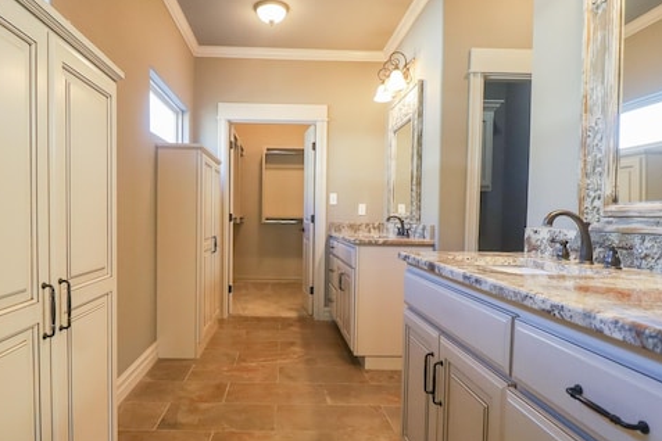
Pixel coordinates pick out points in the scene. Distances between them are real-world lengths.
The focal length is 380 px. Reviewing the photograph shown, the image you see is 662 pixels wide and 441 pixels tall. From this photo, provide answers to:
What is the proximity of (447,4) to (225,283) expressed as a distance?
3098 millimetres

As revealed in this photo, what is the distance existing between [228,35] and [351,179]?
1868mm

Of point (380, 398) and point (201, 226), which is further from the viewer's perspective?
point (201, 226)

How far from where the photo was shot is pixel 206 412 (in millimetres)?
2009

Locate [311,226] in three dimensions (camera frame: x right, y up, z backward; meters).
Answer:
(-0.23, -0.08, -4.14)

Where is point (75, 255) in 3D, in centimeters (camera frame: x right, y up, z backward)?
(-77, -11, -106)

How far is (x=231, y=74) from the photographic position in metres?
4.02

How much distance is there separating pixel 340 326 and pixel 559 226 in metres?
2.01

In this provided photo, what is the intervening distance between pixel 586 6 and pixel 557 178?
624 mm

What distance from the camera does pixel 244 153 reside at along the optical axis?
6357 millimetres

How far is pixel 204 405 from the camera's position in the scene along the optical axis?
2.08m

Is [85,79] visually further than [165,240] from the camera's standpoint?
No

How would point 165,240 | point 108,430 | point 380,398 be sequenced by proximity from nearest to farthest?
point 108,430 → point 380,398 → point 165,240

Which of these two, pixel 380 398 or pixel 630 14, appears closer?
pixel 630 14

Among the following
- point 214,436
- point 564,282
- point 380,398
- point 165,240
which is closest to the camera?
point 564,282

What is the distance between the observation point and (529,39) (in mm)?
2855

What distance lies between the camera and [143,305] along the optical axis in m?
2.48

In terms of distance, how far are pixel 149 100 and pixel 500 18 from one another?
98.2 inches

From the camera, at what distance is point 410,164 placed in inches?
133

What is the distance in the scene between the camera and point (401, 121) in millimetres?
3630

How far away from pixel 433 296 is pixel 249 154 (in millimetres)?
5483

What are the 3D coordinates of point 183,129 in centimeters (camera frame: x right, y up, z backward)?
(-145, 88, -366)

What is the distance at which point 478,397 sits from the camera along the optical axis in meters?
1.03
